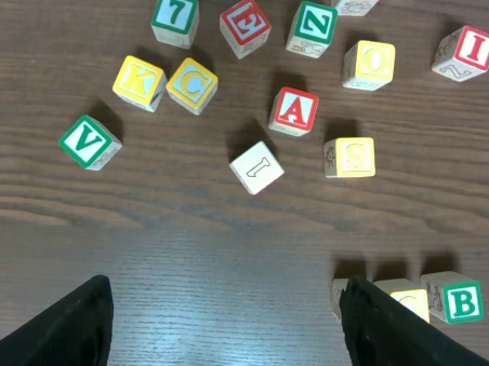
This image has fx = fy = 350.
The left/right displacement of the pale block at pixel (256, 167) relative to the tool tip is 25 millimeters to the right.
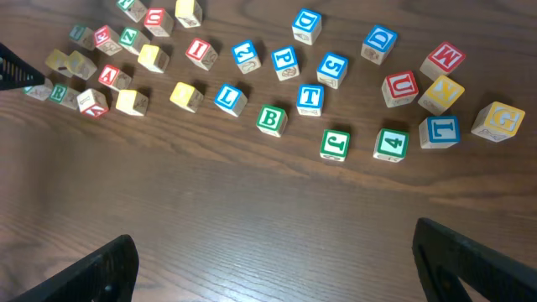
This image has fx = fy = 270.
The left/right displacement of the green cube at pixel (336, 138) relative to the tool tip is 82 millimeters to the right.
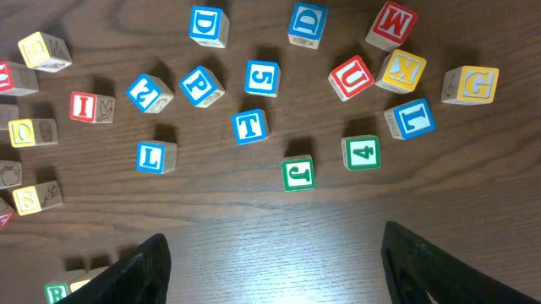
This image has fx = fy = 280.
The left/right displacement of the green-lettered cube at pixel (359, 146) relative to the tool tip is 85 millimeters to the right.
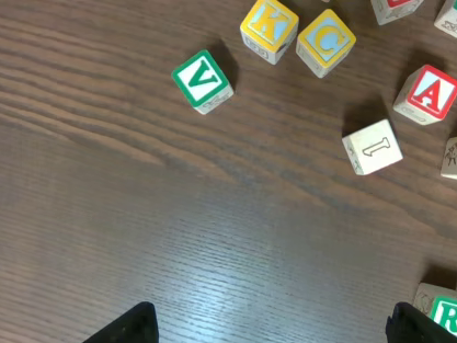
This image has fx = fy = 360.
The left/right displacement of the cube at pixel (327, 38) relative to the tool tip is 39 millimeters to the right.
